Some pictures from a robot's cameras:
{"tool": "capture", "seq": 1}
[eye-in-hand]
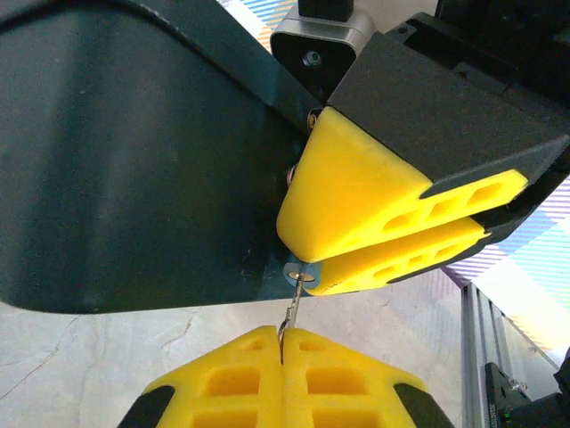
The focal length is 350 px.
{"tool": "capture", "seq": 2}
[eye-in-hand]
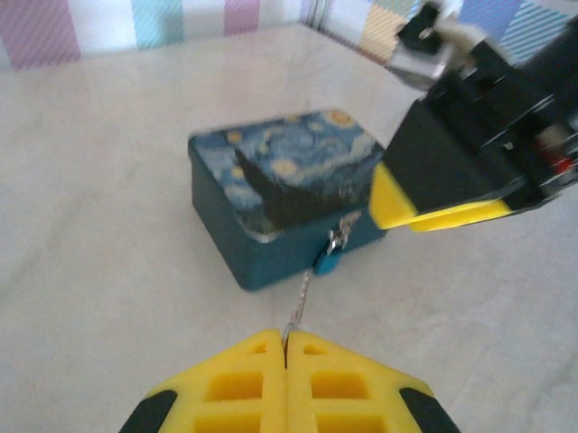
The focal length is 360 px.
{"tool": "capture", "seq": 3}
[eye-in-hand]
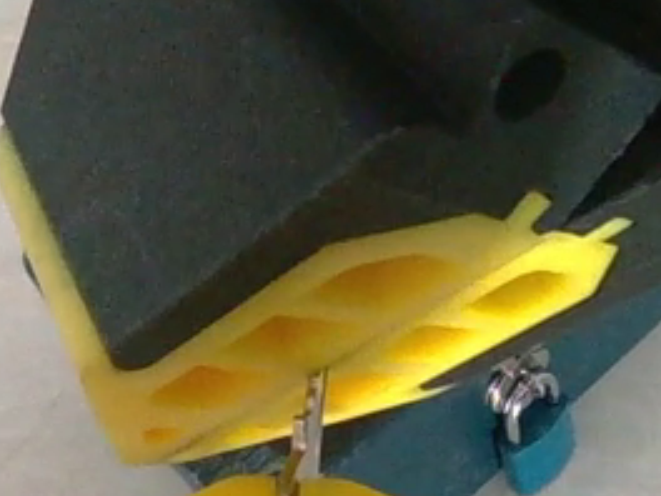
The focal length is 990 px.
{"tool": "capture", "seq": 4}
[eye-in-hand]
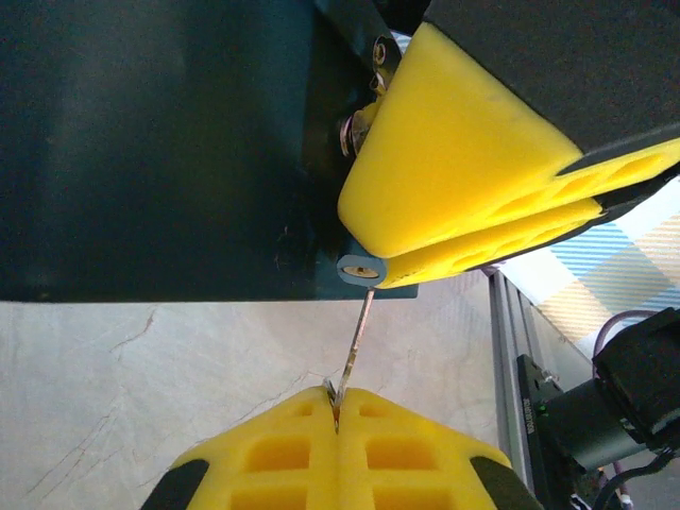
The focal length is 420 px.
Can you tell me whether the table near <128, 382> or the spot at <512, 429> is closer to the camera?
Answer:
For the table near <128, 382> versus the spot at <512, 429>, closer to the camera is the table near <128, 382>.
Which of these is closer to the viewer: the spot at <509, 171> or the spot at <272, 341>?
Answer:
Comparing the spot at <509, 171> and the spot at <272, 341>, the smaller distance from the camera belongs to the spot at <509, 171>.
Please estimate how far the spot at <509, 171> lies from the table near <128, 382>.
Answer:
The straight-line distance between the spot at <509, 171> and the table near <128, 382> is 6.2in.
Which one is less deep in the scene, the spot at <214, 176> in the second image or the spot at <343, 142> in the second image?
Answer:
When the spot at <214, 176> in the second image and the spot at <343, 142> in the second image are compared by distance to the camera, the closer is the spot at <214, 176> in the second image.
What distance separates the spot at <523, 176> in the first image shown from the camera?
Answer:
The distance from the camera to the spot at <523, 176> in the first image shown is 3.3in.
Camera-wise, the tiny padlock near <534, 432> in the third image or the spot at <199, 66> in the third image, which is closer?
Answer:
Of the tiny padlock near <534, 432> in the third image and the spot at <199, 66> in the third image, the shallower in depth is the spot at <199, 66> in the third image.
